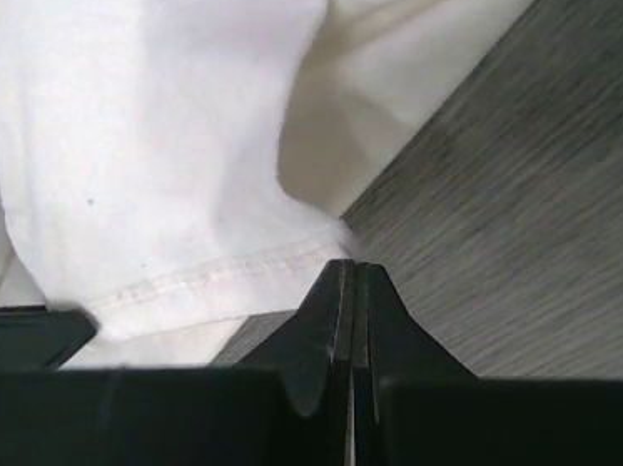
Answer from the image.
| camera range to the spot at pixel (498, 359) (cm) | 19.8 |
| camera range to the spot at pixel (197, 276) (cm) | 23.8 |
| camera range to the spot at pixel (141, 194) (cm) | 23.4 |
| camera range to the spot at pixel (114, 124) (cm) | 22.7 |
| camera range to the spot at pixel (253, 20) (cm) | 18.1 |
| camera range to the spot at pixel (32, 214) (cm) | 26.4 |
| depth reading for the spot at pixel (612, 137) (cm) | 14.7 |
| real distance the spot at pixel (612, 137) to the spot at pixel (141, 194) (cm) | 15.7 |
